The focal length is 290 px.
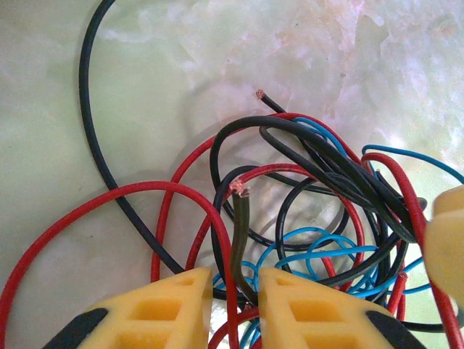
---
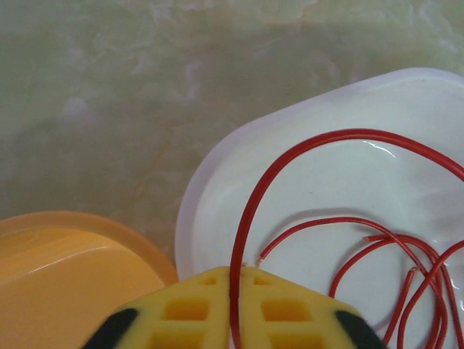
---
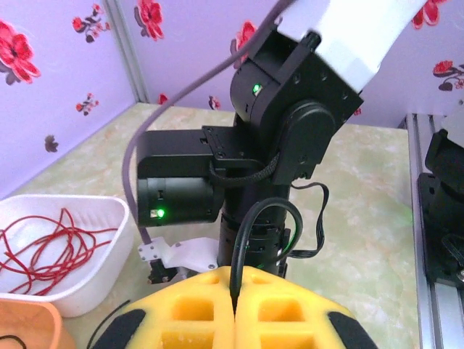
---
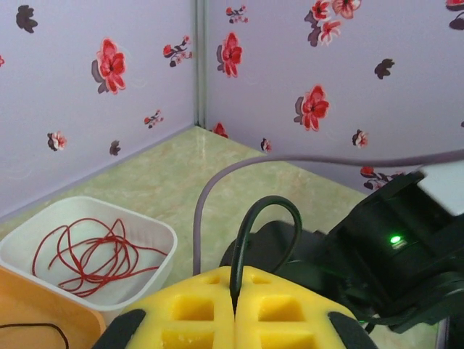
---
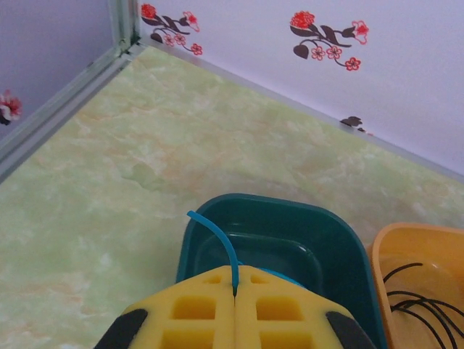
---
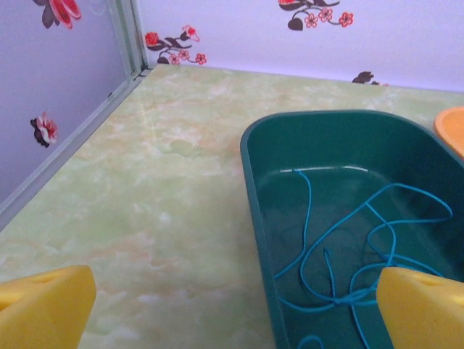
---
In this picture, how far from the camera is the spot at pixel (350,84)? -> about 44.0 centimeters
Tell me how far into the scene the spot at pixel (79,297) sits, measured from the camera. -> about 8.7 centimeters
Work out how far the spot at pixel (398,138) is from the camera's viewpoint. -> about 25.6 centimeters
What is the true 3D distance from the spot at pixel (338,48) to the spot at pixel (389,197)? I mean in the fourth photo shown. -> about 53.0 centimeters
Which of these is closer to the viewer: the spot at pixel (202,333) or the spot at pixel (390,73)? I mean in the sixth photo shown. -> the spot at pixel (202,333)
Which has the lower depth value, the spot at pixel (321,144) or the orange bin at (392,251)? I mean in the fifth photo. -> the orange bin at (392,251)
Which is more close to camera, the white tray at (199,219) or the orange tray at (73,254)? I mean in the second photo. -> the white tray
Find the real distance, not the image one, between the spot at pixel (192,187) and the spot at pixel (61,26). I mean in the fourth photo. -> about 40.4 centimeters
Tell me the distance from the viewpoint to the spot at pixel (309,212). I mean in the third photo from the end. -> about 60.4 centimeters
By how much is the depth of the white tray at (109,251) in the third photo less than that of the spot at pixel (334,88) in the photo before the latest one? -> 9.3 centimeters
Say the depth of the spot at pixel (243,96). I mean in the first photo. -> about 14.1 centimeters
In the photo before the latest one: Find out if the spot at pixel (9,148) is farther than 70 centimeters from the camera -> no
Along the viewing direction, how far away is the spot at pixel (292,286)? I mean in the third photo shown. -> about 7.6 centimeters
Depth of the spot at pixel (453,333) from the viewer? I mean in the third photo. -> about 29.2 centimeters
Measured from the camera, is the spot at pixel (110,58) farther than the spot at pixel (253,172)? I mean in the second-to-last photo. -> yes
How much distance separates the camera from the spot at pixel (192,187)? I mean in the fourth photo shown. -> about 65.0 centimeters
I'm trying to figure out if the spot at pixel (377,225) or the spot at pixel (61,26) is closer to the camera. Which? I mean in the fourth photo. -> the spot at pixel (377,225)
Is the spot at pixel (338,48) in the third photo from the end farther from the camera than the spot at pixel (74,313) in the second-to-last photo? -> yes
